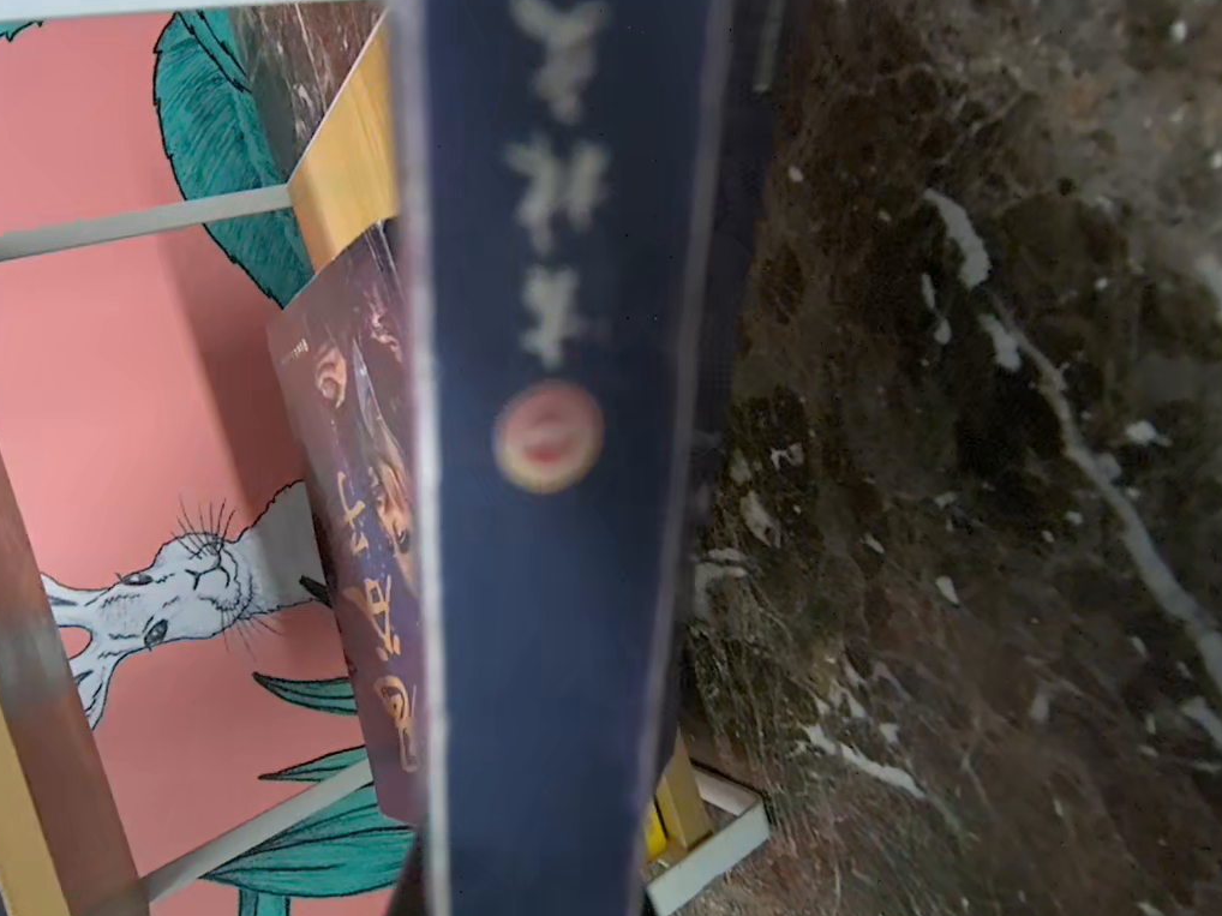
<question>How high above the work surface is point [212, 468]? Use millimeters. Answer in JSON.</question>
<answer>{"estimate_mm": 99}</answer>
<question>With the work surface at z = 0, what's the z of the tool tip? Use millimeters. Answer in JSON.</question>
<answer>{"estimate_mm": 134}</answer>
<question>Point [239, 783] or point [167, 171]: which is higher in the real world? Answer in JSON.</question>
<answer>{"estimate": "point [239, 783]"}</answer>
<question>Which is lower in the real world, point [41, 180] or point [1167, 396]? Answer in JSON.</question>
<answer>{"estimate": "point [1167, 396]"}</answer>
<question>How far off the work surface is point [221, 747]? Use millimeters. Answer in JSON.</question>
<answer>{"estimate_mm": 147}</answer>
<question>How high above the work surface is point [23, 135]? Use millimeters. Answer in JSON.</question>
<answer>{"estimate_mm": 145}</answer>
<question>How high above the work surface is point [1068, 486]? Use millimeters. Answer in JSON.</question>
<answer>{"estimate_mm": 0}</answer>
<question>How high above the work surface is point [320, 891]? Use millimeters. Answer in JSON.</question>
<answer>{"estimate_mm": 118}</answer>
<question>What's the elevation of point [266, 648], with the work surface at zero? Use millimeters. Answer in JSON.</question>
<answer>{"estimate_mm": 102}</answer>
